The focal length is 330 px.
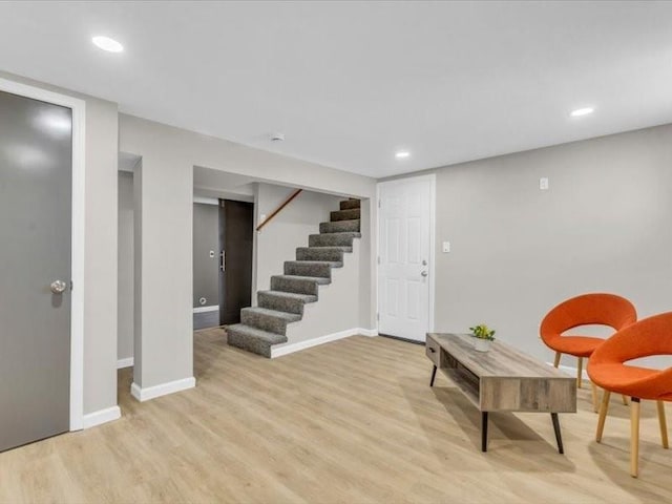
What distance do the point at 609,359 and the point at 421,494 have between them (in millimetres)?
1508

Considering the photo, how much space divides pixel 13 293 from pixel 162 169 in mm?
1300

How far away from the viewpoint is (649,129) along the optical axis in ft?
9.46

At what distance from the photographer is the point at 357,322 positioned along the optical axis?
496 cm

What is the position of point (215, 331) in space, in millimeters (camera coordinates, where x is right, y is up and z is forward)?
(-1809, -1193, 5027)

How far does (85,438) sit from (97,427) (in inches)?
5.0

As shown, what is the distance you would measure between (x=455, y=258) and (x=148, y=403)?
11.4 ft

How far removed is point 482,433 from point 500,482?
281 mm

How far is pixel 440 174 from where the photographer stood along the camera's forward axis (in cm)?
425

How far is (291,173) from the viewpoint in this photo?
3781mm

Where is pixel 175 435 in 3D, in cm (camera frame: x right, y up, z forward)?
(-105, -121, 220)

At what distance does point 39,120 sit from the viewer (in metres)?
2.13

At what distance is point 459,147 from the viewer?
3.45m

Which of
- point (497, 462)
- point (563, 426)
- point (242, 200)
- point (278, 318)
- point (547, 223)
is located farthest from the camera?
point (242, 200)

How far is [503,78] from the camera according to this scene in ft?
6.79

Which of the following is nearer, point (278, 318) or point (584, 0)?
point (584, 0)

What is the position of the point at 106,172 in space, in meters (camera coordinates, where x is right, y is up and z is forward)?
(-1.63, 0.56, 2.37)

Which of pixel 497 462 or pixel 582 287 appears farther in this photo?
pixel 582 287

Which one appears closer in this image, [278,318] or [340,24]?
[340,24]

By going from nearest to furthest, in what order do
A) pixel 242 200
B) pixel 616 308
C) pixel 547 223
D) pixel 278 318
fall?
pixel 616 308 < pixel 547 223 < pixel 278 318 < pixel 242 200

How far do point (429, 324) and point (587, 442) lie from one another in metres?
2.24

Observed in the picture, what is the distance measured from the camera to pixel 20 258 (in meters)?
2.05

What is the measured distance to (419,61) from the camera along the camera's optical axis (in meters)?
1.89
